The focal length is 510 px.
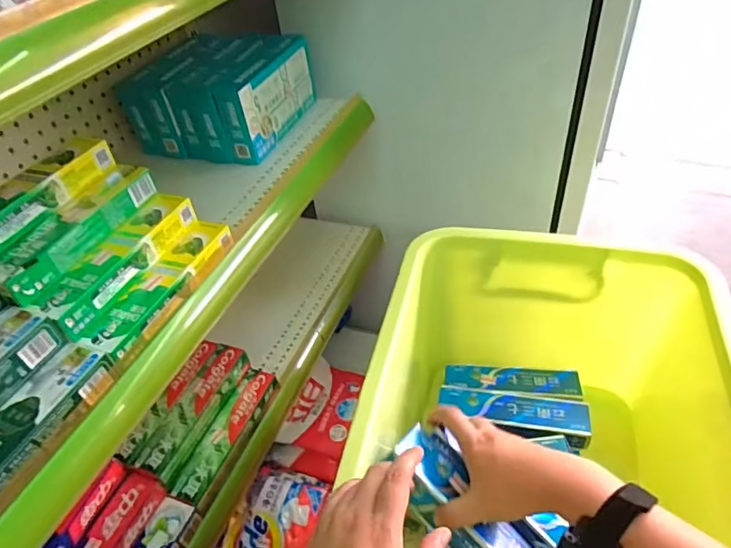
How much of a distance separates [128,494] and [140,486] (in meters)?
0.016

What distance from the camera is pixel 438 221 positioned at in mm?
1083

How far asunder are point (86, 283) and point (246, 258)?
186 mm

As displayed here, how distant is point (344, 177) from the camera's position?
1118mm

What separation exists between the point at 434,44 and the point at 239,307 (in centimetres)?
65.7

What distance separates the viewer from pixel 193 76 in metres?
0.749

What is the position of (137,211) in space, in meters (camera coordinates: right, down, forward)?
(-0.255, -0.070, 0.574)

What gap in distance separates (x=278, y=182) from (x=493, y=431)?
1.385ft

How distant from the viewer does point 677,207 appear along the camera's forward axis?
1851 mm

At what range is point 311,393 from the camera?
1.129 meters

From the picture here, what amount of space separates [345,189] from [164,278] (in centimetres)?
63.8

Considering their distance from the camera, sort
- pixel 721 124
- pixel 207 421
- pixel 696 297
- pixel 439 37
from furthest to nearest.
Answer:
pixel 721 124 > pixel 439 37 > pixel 207 421 > pixel 696 297

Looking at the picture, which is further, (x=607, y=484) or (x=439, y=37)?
(x=439, y=37)

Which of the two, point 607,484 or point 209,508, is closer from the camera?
point 607,484

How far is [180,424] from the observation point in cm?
66.6

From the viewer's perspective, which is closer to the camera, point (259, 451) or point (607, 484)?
point (607, 484)

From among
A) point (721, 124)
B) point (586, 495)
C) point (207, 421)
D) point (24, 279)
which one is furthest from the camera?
point (721, 124)

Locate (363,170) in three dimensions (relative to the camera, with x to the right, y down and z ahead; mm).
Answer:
(-5, -222, 1097)

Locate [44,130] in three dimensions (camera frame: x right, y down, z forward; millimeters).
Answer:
(-459, -205, 735)

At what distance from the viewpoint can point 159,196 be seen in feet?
1.975

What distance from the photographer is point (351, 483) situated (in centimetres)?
43.7

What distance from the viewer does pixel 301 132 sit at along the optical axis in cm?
82.4

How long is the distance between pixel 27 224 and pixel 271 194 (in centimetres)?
27.8
